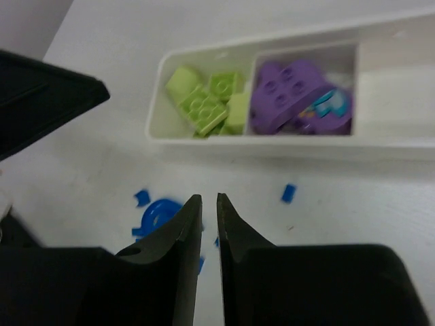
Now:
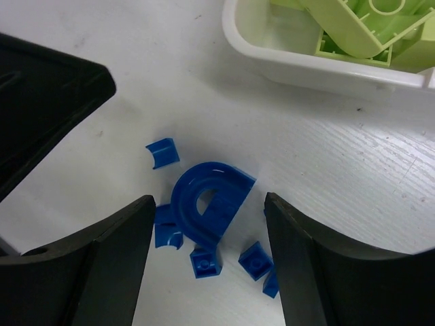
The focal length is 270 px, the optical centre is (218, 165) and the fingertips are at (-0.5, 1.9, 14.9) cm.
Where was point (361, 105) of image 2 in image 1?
[232, 158]
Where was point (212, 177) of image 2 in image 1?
[162, 207]
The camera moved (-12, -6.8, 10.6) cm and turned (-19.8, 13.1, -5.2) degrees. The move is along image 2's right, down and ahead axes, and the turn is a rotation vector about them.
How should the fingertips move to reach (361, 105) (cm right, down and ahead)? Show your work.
In image 1: (232, 158)
Lens distortion: small
Without the rotation = (232, 158) rotated by (19.8, -13.1, 5.2) degrees = (173, 57)
Shift in x = 173 - 361 = -188 px
Pixels from centre = 173 - 218 = -45 px
Depth = (focal length * move right - pixels from centre * move ahead) / shift = (270 * (-12) - (-45) * 10.6) / (-188) = (-3240 - (-477)) / (-188) = -2763 / (-188) = 14.7 cm
Right of the camera = (x - centre x) * depth / focal length = (361 - 218) * 14.7 / 270 = 7.8 cm
Down from the camera = (y - centre y) * depth / focal length = (105 - 165) * 14.7 / 270 = -3.3 cm
Offset = (right, down, depth) - fingertips = (7.8, -3.3, 14.7) - (-0.5, 1.9, 14.9) = (8.3, -5.2, -0.2) cm
Between the fingers? no
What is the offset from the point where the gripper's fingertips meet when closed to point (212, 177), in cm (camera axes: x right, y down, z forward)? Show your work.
In image 1: (162, 207)
Lens distortion: small
Without the rotation = (162, 207) rotated by (19.8, -13.1, 5.2) degrees = (92, 103)
Shift in x = 92 - 212 = -120 px
Pixels from centre = 92 - 218 = -126 px
Depth = (focal length * move right - pixels from centre * move ahead) / shift = (270 * (-12) - (-126) * 10.6) / (-120) = (-3240 - (-1335.6)) / (-120) = -1904.4 / (-120) = 15.9 cm
Right of the camera = (x - centre x) * depth / focal length = (212 - 218) * 15.9 / 270 = -0.4 cm
Down from the camera = (y - centre y) * depth / focal length = (177 - 165) * 15.9 / 270 = 0.7 cm
Offset = (right, down, depth) - fingertips = (-0.4, 0.7, 15.9) - (-0.5, 1.9, 14.9) = (0.1, -1.2, 1.0) cm
Between the fingers? maybe
